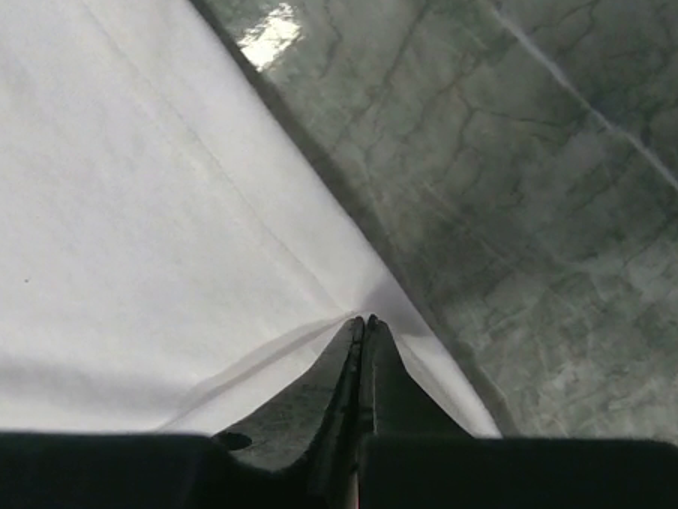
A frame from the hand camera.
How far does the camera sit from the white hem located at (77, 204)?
15.6 centimetres
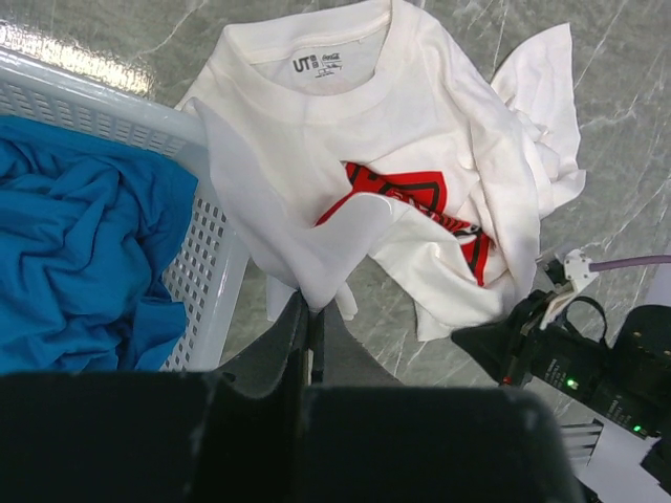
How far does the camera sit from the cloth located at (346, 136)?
37.6 centimetres
